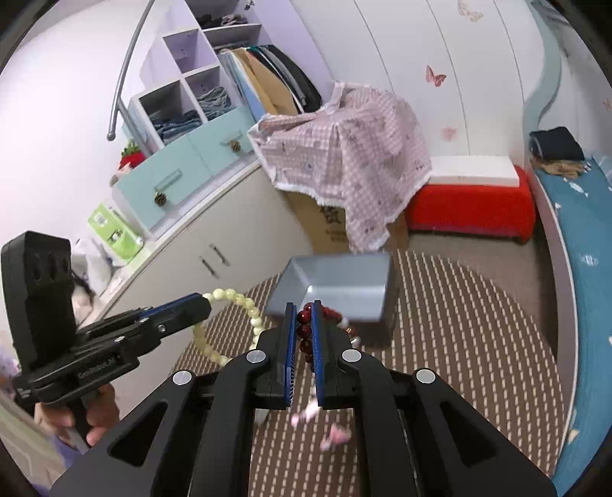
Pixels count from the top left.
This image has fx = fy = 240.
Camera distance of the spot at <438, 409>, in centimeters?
I'd estimate 4.6 cm.
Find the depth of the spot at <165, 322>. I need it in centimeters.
It's roughly 12.9 cm from the lens.
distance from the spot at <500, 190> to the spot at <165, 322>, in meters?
Straight line: 1.303 m.
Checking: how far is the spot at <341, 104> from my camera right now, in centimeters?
I'd say 119.0 cm.
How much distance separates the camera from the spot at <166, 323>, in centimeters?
It's about 13.0 cm away.
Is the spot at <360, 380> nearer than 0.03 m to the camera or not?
No.
